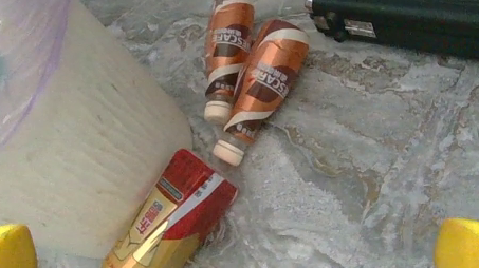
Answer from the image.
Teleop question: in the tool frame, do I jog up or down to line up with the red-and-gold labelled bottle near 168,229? down
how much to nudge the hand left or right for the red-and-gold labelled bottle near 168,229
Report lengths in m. left 0.058 m
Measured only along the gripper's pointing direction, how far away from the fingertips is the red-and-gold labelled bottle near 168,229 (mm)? about 219 mm
